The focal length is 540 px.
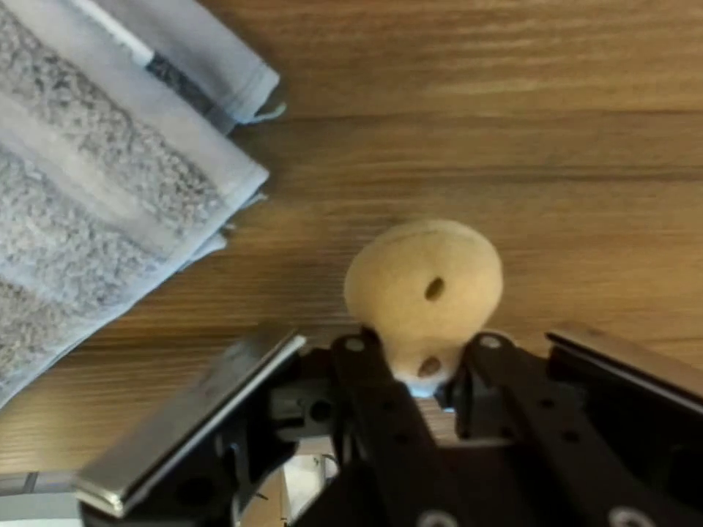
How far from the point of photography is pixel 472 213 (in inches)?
6.90

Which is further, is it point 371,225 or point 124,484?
point 371,225

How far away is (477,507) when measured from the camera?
0.08 metres

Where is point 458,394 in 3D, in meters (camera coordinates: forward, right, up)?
(0.131, 0.025, -0.032)

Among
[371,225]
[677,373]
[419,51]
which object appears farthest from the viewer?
[371,225]

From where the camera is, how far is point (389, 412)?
95 mm

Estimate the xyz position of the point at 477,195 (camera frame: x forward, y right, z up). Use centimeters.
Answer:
(17.1, 3.9, 2.1)

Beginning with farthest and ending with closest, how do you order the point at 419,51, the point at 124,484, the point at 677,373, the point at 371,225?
the point at 371,225
the point at 419,51
the point at 677,373
the point at 124,484

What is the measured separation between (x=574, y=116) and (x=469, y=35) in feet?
0.14

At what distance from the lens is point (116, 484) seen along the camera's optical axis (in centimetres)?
8.1

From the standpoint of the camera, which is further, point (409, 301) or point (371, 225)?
point (371, 225)

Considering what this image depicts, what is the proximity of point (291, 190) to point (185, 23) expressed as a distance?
5.5cm

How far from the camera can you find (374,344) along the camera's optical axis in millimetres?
130

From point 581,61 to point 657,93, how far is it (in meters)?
0.03

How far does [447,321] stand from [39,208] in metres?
0.10

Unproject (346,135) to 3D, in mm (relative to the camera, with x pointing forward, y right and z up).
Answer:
(154, -2, 37)

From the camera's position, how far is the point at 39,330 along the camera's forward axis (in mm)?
160

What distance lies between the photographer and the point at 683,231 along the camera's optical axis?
19.1 cm

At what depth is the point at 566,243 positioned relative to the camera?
0.619 ft

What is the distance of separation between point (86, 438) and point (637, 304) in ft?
0.74

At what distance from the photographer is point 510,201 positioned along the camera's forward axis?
0.17 m

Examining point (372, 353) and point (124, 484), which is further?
point (372, 353)
